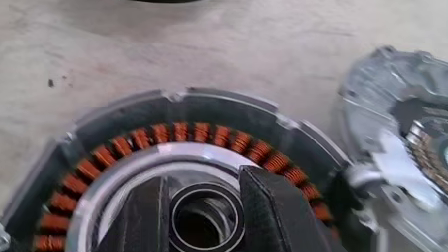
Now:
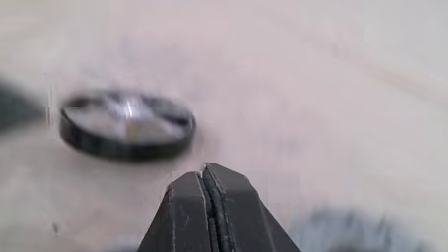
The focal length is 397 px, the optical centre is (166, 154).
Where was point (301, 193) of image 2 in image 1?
[348, 39]
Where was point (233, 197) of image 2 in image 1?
on the gripper
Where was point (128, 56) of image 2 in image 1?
out of view
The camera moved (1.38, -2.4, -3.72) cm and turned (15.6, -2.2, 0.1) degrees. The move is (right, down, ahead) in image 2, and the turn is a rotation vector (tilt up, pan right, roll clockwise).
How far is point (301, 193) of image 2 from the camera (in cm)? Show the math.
Same point in image 1: (348, 39)
Lens distortion: small
Without the rotation = (348, 39) rotated by (-15.6, 2.2, -0.1) degrees = (359, 149)
Parallax in x = 359 - 301 = 58 px
Pixels from centre = 359 - 166 = 193 px
Depth = (focal length * move right - pixels from centre * move ahead) / parallax = (397 * 1.38 - 193 * (-3.72)) / 58 = (547.86 - (-717.96)) / 58 = 1265.82 / 58 = 21.8 cm
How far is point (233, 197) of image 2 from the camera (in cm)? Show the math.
Same point in image 1: it moves with the camera, so can't triangulate
Depth by eye: about 7.5 cm
